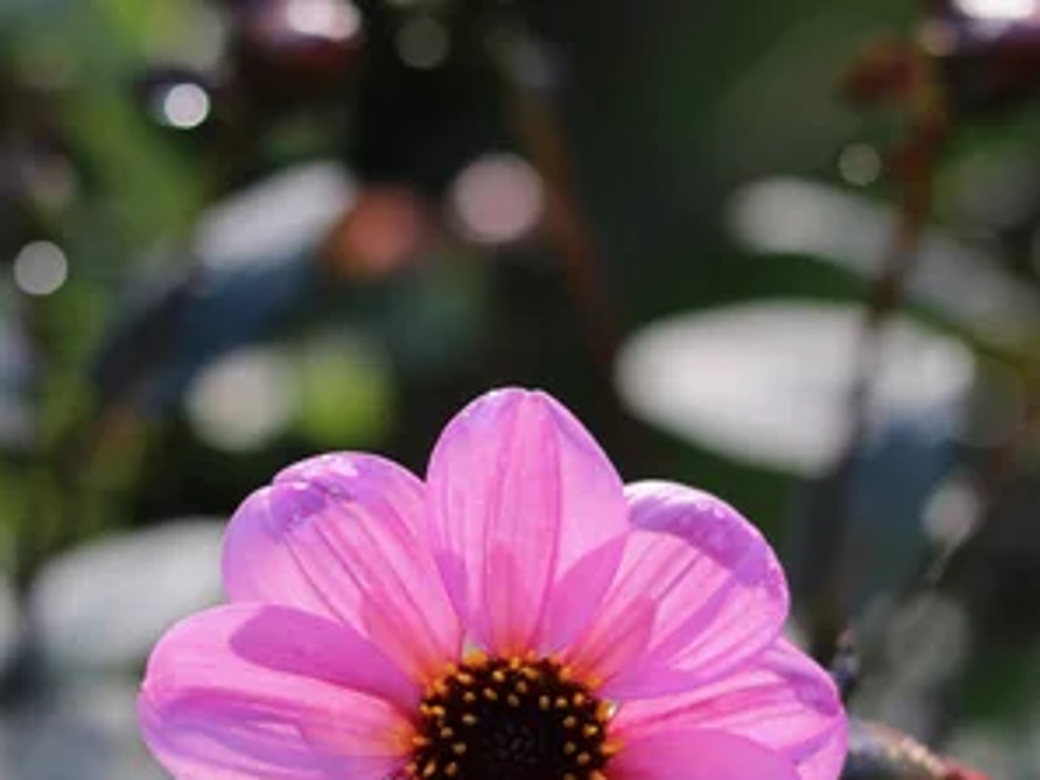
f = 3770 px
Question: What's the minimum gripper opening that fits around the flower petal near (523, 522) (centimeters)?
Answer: Probably around 2.0cm.

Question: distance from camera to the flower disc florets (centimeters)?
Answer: Depth: 39.4cm.

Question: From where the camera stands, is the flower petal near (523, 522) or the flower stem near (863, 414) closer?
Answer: The flower petal sits closer.

